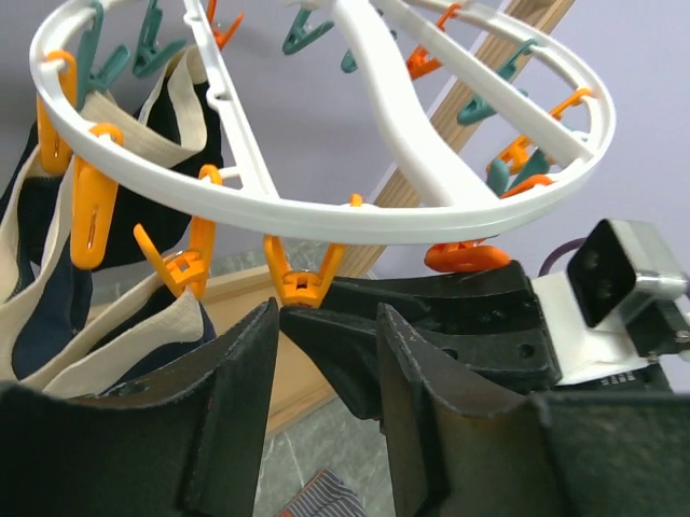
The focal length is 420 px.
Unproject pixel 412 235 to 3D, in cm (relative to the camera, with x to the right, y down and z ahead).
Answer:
(2.5, -0.9, 15.1)

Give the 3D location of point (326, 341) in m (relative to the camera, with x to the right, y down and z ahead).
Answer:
(-0.008, 0.037, 0.194)

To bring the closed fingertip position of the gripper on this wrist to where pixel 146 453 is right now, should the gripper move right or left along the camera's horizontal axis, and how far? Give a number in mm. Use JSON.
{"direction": "left", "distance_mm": 20}

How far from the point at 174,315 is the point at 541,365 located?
161 millimetres

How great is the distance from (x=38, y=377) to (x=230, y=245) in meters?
0.56

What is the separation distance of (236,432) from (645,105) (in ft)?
2.45

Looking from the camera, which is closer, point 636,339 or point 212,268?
point 636,339

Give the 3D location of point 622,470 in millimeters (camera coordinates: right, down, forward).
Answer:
(20, 15, 30)

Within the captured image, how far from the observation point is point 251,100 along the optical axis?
0.53m

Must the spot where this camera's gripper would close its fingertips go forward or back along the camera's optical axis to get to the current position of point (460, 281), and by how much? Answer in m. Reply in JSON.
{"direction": "forward", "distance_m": 0.062}

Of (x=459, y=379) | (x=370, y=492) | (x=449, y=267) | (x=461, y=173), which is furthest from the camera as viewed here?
(x=370, y=492)

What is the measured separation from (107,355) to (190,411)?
0.15 m

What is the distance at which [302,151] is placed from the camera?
67.9 cm

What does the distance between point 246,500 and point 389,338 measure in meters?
0.06

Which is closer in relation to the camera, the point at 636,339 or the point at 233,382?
the point at 233,382

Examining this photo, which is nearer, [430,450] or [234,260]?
[430,450]

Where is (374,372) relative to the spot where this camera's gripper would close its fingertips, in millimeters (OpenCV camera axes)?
(21, 36, 56)

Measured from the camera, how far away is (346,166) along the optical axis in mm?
800

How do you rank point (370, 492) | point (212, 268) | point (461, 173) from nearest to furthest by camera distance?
point (461, 173), point (370, 492), point (212, 268)

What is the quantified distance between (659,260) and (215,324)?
569 millimetres

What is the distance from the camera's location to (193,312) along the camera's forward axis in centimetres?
19.4

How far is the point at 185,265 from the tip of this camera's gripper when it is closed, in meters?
0.07

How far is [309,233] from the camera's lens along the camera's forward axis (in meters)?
0.15

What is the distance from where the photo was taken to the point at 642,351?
18.1 cm

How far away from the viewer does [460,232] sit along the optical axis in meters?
0.15

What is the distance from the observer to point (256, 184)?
0.16 metres

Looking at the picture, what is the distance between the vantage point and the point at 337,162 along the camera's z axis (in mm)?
767
